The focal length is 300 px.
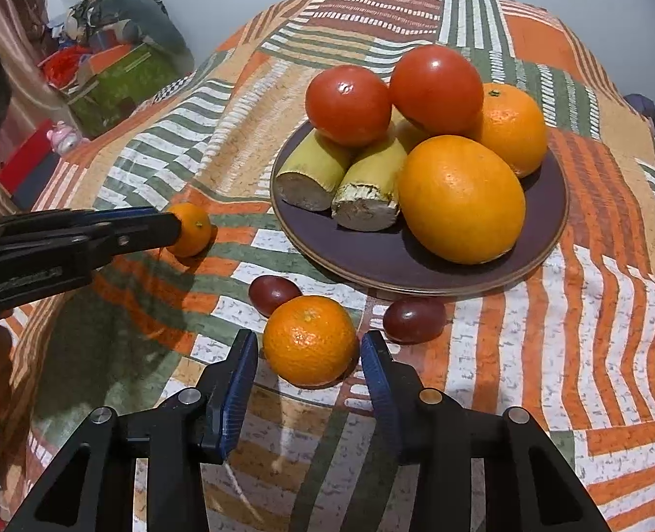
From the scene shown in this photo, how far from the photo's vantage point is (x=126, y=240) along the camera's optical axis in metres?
0.118

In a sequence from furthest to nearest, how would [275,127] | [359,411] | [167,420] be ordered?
1. [275,127]
2. [359,411]
3. [167,420]

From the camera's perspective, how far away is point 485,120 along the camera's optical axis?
0.136 metres

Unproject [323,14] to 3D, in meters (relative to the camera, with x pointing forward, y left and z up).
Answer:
(0.319, -0.002, 0.354)

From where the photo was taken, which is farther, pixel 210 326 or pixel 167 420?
pixel 210 326

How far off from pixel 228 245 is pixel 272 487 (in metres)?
0.136

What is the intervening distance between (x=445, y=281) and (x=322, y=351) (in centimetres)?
6.4

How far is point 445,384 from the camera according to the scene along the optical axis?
0.109 metres

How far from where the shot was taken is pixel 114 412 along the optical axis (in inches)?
2.35

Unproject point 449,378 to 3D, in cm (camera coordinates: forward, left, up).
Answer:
(11.1, -5.0, -4.5)

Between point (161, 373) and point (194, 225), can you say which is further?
point (194, 225)

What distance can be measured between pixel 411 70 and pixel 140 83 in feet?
4.884

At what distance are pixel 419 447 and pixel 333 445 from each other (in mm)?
47

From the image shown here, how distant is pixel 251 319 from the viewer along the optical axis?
0.470ft

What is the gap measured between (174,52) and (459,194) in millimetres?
1617

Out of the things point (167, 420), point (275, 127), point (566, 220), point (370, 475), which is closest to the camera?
point (167, 420)

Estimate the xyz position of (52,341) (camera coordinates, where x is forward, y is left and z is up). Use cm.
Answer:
(12.9, 17.3, -4.9)

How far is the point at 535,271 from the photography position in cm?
12.5

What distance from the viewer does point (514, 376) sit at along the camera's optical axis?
0.346 ft

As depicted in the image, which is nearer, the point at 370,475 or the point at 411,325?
the point at 370,475

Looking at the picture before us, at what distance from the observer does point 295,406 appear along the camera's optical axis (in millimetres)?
112

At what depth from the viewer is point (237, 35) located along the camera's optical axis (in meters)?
0.392

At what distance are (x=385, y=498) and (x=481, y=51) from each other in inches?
16.82
